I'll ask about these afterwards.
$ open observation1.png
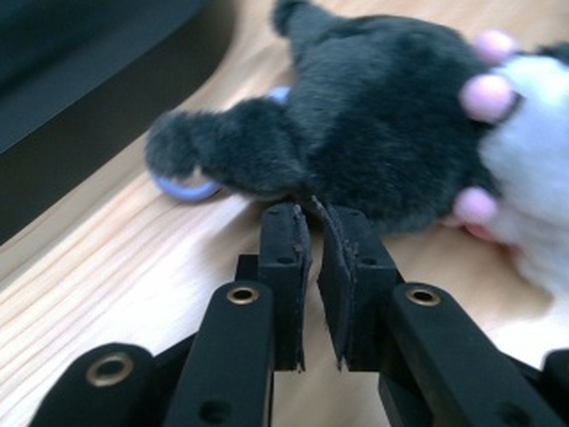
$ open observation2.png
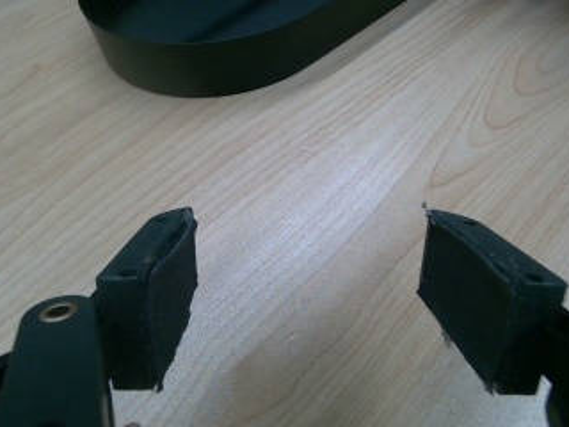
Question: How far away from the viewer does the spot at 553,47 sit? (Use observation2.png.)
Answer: 21.0 cm

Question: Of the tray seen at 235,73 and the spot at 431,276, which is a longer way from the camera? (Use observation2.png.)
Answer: the tray seen at 235,73

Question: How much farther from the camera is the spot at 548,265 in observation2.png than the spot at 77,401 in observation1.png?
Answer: 9.1 cm

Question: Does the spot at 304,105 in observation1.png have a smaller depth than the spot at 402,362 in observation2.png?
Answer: yes

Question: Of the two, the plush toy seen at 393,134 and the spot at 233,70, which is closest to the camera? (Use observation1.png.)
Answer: the plush toy seen at 393,134

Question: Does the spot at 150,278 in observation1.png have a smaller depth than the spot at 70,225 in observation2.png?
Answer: yes

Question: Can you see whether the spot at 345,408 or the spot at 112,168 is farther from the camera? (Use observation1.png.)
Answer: the spot at 112,168

